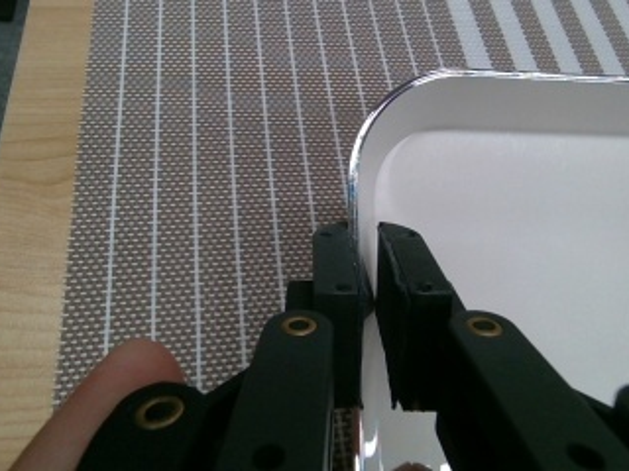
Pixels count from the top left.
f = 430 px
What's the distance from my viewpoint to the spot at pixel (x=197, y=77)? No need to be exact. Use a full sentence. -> The spot at pixel (x=197, y=77) lies at roughly 6 inches from the camera.
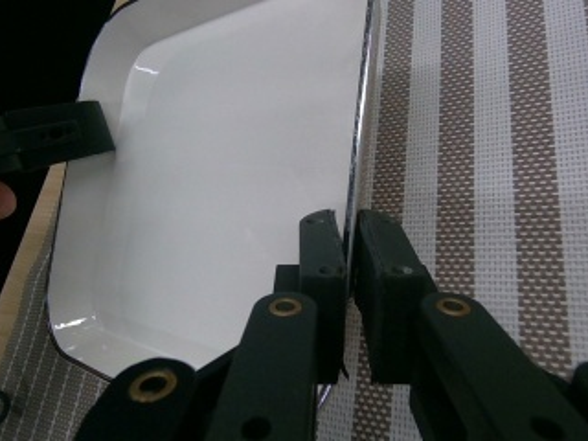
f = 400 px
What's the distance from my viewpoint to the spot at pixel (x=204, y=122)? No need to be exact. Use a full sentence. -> The spot at pixel (x=204, y=122) lies at roughly 7 inches from the camera.
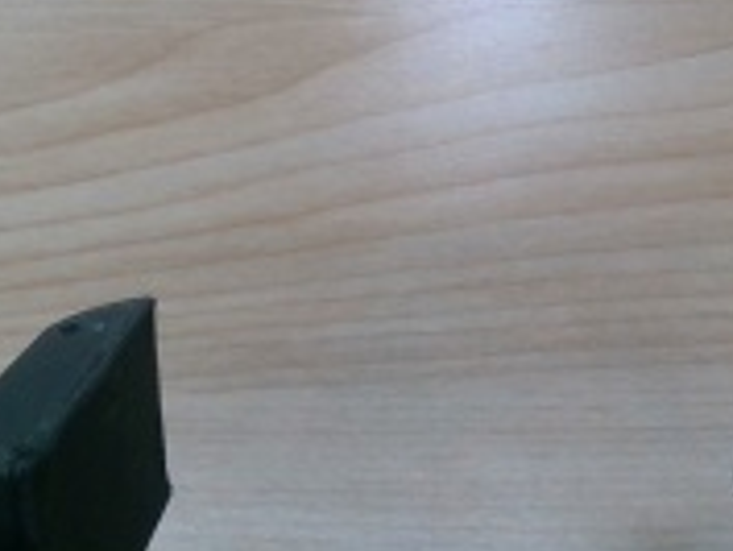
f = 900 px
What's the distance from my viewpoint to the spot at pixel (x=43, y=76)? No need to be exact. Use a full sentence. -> The spot at pixel (x=43, y=76) lies at roughly 7 inches from the camera.
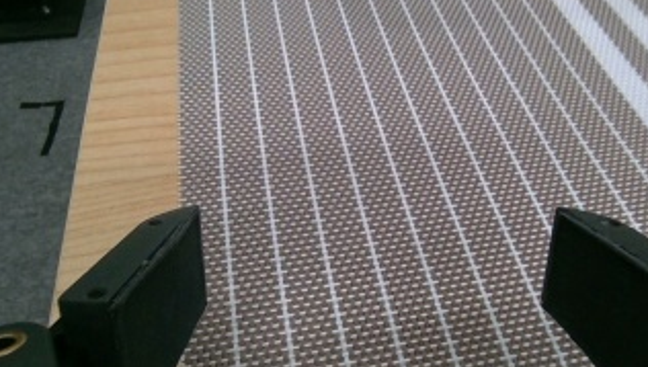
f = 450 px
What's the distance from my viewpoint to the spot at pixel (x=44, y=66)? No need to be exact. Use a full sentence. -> The spot at pixel (x=44, y=66) lies at roughly 44 inches from the camera.
